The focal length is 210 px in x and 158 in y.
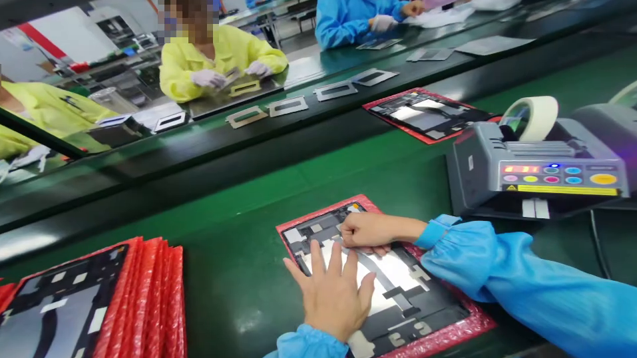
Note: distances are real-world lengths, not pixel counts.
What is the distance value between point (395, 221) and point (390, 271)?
4.19 inches

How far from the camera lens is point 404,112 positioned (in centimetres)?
60.7

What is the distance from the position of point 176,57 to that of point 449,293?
1353 mm

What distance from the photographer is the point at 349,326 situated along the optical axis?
22.6 cm

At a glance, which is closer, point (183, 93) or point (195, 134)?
point (195, 134)

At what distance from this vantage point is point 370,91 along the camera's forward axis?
74.1cm

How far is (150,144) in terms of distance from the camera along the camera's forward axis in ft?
2.624

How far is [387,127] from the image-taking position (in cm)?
57.7

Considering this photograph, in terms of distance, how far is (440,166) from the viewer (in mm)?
444

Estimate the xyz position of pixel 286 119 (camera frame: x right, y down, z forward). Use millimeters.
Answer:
(-108, -256, 711)

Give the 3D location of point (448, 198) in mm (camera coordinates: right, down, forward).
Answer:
(227, 48, 388)

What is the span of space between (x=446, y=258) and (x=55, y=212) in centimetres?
102.5

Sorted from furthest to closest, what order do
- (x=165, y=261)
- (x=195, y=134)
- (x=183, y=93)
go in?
(x=183, y=93), (x=195, y=134), (x=165, y=261)

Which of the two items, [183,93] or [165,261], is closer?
[165,261]

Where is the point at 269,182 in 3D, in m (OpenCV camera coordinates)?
(-0.125, 0.012, 0.515)

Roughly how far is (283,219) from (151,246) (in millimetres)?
232

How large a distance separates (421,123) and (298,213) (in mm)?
421

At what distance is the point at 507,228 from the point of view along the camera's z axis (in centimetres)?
32.5

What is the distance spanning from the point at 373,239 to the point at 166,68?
123.6cm

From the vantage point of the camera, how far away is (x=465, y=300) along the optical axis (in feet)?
0.860

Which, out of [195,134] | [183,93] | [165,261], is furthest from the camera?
[183,93]

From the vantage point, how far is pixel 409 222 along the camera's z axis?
0.904ft

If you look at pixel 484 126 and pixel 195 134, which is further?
pixel 195 134
